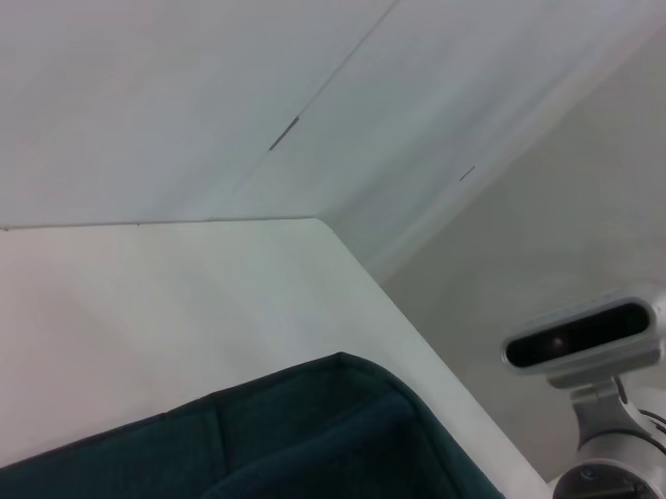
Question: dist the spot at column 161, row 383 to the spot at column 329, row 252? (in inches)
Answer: 16.2in

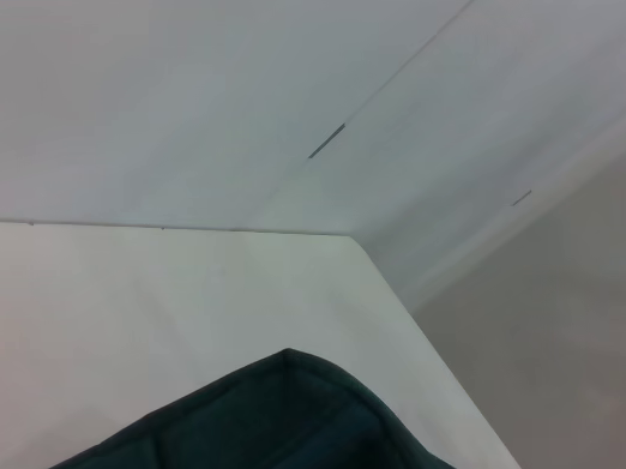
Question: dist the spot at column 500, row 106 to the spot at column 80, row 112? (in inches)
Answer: 20.2in

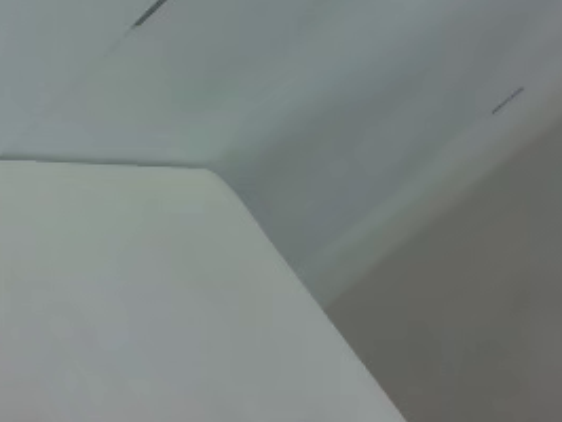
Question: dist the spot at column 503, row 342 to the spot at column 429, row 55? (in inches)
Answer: 28.2in

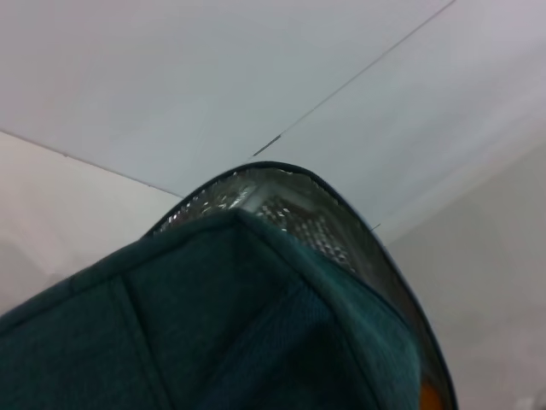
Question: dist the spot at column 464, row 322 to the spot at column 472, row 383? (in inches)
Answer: 6.8in

